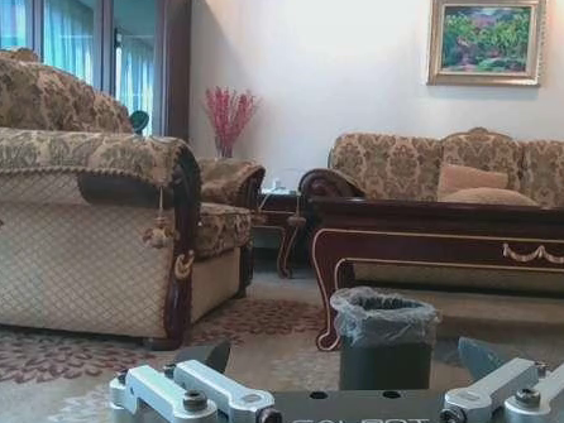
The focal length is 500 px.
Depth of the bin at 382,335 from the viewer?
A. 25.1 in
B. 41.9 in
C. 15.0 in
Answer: B. 41.9 in
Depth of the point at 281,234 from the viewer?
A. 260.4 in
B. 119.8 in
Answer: B. 119.8 in
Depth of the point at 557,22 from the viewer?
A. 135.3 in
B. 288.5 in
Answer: A. 135.3 in
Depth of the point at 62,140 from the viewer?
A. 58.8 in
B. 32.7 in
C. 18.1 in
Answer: A. 58.8 in
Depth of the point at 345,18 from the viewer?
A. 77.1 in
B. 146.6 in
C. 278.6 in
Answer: B. 146.6 in
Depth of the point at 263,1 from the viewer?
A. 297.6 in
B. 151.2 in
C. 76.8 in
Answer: B. 151.2 in
